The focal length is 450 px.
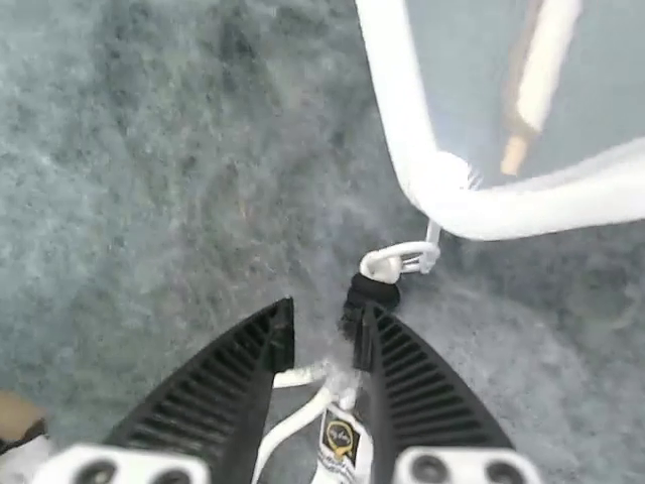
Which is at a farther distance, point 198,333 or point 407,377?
point 198,333

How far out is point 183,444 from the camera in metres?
0.083

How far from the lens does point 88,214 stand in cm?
16.3

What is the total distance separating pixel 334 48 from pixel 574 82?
0.076 meters

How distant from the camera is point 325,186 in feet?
0.507

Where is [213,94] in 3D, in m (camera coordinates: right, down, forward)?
(-0.040, -0.050, 0.153)

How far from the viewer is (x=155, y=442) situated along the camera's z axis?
8.2 cm

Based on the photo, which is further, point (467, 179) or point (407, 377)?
point (467, 179)

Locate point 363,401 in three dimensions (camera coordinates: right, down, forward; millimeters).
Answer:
(11, 59, 168)

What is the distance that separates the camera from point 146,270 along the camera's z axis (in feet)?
0.542

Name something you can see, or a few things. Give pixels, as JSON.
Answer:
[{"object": "white ring", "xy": [398, 263]}, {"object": "white cord", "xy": [301, 379]}]

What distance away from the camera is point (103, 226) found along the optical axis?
0.163 m

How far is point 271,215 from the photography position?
158mm

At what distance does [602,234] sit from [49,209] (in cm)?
19.1

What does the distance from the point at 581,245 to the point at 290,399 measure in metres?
0.116

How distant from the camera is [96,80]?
155 millimetres

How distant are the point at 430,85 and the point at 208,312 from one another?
0.361ft
